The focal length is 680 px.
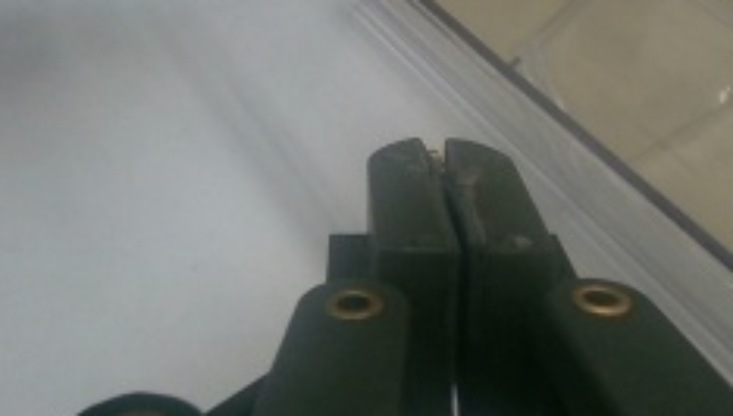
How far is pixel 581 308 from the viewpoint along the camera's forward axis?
0.237 feet

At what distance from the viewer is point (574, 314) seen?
7.2cm

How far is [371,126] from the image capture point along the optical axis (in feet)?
0.751

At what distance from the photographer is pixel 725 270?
0.621 feet

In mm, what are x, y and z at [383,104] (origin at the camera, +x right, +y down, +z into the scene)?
(6, -36, 235)

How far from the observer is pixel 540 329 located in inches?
2.89

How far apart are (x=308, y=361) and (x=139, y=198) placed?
162mm

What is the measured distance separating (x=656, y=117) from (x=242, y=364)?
15.4 centimetres

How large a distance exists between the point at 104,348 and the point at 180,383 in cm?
2.4

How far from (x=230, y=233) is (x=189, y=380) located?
4.7cm

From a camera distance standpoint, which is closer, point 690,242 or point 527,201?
point 527,201

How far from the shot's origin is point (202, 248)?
0.202 metres

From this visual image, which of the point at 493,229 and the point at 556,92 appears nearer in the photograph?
the point at 493,229

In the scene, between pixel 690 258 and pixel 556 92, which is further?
pixel 556 92

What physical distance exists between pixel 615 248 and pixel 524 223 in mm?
121

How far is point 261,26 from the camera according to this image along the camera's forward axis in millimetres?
263

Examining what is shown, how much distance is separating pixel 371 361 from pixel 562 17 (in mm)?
221

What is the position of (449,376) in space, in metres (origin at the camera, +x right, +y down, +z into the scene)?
(0.010, 0.021, 0.084)

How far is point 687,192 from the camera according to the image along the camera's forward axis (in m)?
0.205

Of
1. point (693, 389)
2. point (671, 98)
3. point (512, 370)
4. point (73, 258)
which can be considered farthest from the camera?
point (671, 98)

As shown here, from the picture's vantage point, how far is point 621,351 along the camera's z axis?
0.215ft

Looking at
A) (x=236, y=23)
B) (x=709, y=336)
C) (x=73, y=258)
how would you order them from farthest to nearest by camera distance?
(x=236, y=23) > (x=73, y=258) > (x=709, y=336)

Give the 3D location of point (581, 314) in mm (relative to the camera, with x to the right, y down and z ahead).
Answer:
(23, 11, 72)
